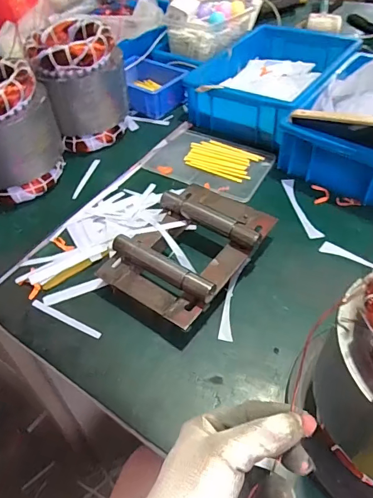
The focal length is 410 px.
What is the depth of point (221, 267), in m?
0.47
